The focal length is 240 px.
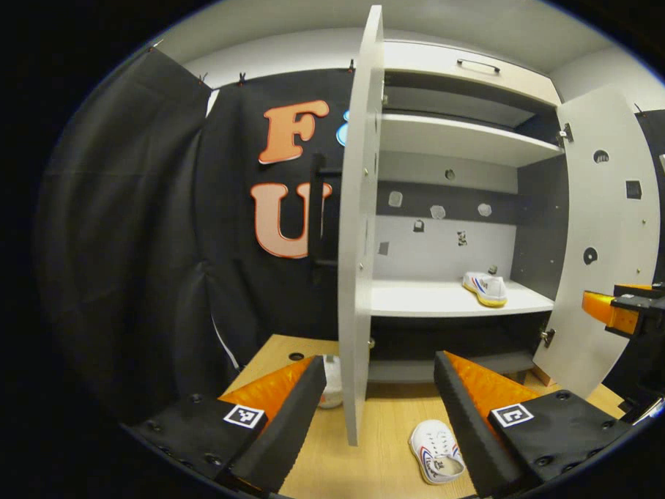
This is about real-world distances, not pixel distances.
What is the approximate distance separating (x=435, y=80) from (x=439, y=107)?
15.3 cm

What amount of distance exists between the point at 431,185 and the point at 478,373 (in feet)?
2.067

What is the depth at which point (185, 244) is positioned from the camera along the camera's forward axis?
86.2 cm

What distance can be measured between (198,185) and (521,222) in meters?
1.285

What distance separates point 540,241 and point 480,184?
0.888 ft

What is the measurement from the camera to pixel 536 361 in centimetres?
36.1

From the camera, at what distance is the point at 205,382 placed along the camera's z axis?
78.8cm

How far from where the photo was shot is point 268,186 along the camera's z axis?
884mm

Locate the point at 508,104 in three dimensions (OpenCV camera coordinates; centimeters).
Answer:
(44.1, -45.5, 37.5)

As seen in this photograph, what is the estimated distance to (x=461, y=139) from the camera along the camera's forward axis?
1.382ft

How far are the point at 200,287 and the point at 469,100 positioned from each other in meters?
1.229

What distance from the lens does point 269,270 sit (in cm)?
96.8

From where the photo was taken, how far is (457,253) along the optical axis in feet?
2.139

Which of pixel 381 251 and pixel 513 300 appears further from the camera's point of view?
pixel 381 251

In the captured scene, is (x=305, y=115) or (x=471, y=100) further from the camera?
(x=305, y=115)

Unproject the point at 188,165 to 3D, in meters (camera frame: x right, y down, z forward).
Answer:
(-0.677, -0.416, 0.859)

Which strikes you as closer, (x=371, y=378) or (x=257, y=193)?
(x=371, y=378)

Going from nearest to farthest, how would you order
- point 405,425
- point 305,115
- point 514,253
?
point 405,425 → point 514,253 → point 305,115

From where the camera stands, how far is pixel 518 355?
424 mm

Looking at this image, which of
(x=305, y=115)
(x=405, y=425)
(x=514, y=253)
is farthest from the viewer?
(x=305, y=115)

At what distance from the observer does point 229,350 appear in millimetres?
1029

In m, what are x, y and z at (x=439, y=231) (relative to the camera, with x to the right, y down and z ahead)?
(0.318, -0.061, 0.645)

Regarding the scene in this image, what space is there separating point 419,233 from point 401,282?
17.5 cm
